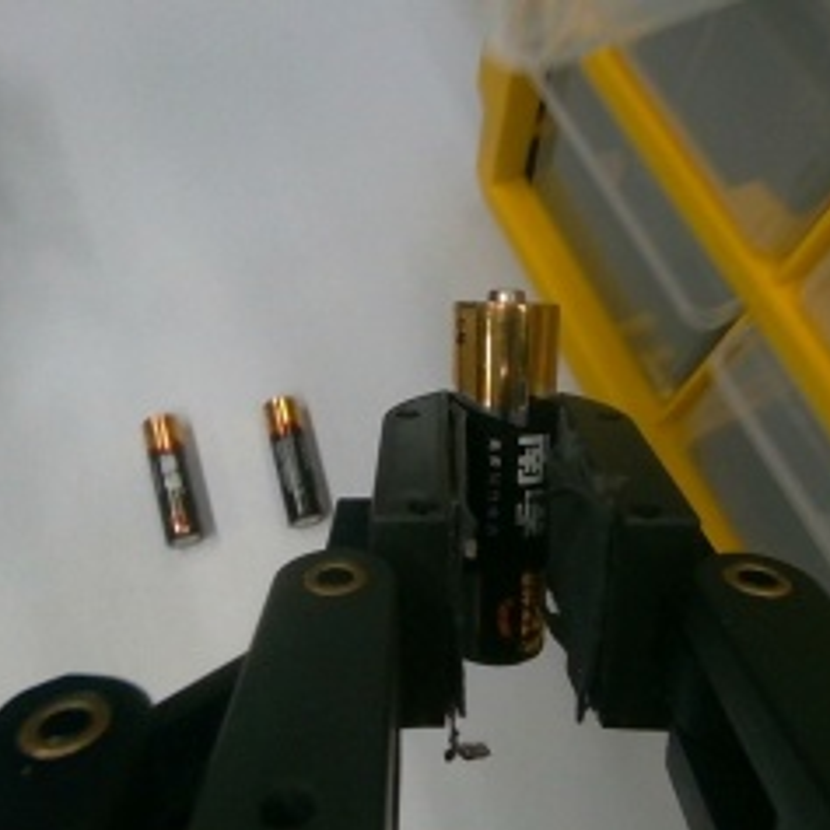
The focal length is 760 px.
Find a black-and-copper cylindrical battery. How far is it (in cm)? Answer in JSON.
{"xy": [502, 323], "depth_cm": 8.7}
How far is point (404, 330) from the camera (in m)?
0.32
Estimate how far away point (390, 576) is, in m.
0.07
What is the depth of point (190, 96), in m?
0.36
